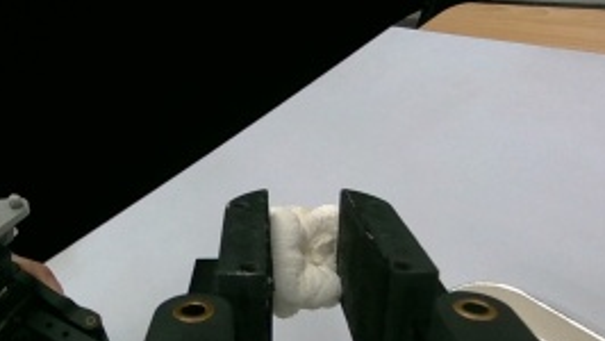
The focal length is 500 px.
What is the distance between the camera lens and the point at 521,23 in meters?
0.515

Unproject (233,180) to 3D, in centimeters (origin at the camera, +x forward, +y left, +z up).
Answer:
(46.9, 6.7, -1.0)

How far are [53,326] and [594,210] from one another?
0.967ft

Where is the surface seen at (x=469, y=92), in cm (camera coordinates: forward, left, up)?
(43.6, -14.0, 6.6)

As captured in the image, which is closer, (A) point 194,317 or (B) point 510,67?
(A) point 194,317

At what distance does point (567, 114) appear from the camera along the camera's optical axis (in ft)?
1.195

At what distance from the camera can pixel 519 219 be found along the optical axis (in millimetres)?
306

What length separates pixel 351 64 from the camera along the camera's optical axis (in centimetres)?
56.9

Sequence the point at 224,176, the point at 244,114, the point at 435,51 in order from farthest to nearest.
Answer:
the point at 244,114
the point at 435,51
the point at 224,176

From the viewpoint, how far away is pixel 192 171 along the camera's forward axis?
0.516 metres

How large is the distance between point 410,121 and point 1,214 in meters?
0.329

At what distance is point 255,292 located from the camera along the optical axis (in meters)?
0.069

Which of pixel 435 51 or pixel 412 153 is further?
pixel 435 51

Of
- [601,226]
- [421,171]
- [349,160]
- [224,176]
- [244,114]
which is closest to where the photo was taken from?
[601,226]

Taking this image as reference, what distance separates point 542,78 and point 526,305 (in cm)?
23.2

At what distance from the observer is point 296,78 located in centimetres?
126.4

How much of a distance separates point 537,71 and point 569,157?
0.383 feet

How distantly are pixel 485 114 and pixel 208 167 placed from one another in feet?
0.874

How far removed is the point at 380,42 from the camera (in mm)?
591

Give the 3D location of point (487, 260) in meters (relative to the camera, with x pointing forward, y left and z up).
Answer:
(0.290, -0.106, -0.052)

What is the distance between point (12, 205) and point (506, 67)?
1.301ft

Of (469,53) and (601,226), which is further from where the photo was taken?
(469,53)

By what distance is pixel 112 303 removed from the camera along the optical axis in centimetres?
38.6
